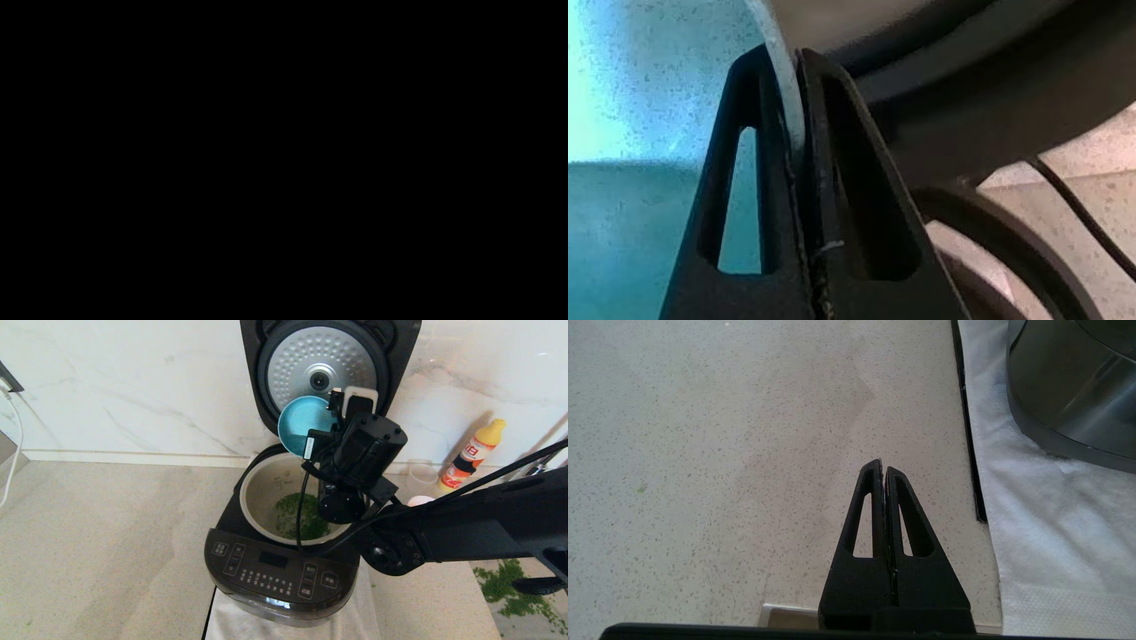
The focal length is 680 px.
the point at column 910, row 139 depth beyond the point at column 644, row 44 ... 4.8 cm
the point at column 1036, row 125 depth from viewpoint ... 19.5 cm
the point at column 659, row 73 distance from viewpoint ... 14.9 cm
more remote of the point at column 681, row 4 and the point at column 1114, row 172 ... the point at column 1114, row 172
